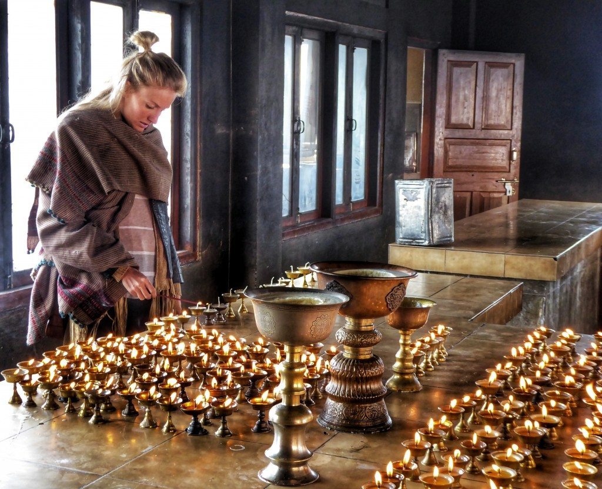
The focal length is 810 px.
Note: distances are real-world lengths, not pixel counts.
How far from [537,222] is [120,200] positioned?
19.1 feet

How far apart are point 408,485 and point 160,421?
82 cm

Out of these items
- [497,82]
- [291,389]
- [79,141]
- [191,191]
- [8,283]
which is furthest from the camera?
[497,82]

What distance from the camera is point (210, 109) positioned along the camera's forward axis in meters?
6.12

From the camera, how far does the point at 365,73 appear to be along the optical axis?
28.2 ft

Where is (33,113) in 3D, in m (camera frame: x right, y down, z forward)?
(-1.55, -0.75, 4.66)

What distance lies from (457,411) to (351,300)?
0.47 meters

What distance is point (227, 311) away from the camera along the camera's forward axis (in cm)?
395

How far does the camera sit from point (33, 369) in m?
2.71

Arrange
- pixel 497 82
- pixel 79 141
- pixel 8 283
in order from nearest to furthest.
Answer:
pixel 79 141, pixel 8 283, pixel 497 82

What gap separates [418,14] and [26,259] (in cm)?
632

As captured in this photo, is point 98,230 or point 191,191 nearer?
point 98,230

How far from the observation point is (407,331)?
2891 millimetres

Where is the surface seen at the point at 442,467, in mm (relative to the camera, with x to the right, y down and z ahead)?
(365, 574, 2076)

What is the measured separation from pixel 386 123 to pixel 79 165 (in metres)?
6.21

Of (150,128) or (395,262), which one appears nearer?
(150,128)

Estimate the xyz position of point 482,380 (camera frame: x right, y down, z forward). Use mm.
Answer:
(598, 446, 2650)

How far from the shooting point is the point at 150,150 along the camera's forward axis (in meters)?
3.15

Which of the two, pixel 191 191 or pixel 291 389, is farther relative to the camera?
pixel 191 191

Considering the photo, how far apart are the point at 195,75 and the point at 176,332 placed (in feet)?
9.69

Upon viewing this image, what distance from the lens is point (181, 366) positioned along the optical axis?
291 centimetres

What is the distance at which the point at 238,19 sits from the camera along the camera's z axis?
6.27 m

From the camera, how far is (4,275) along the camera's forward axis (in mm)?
4426
